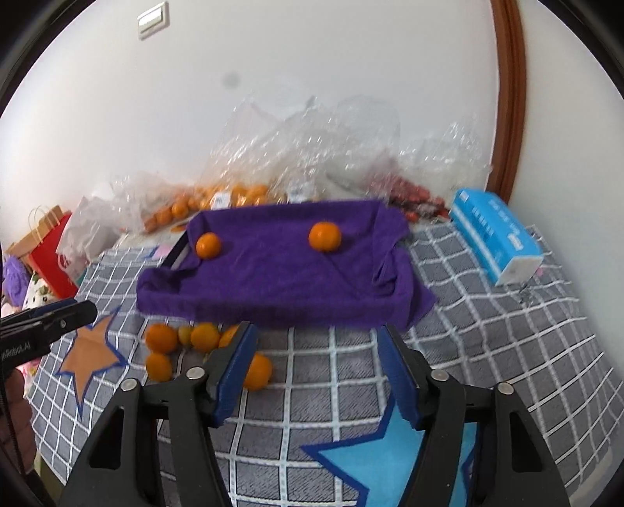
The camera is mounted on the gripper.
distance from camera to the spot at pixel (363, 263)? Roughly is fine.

approximately 31cm

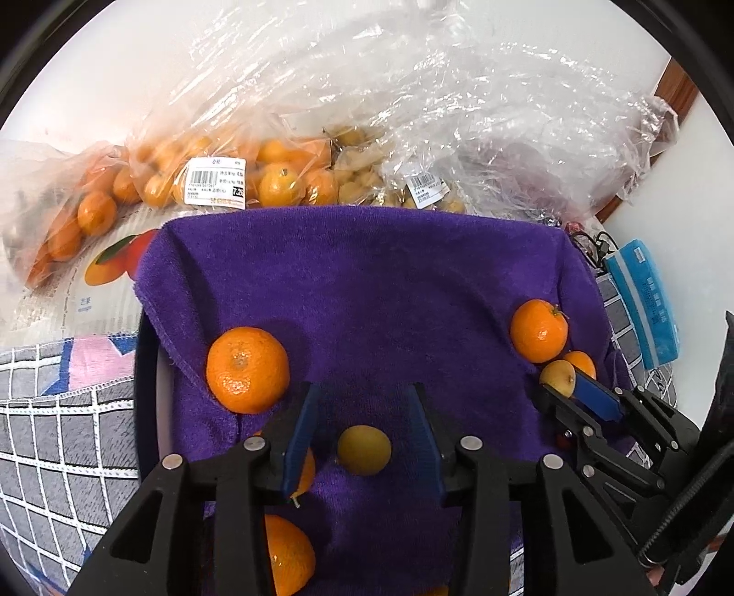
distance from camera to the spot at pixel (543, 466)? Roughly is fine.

approximately 6cm

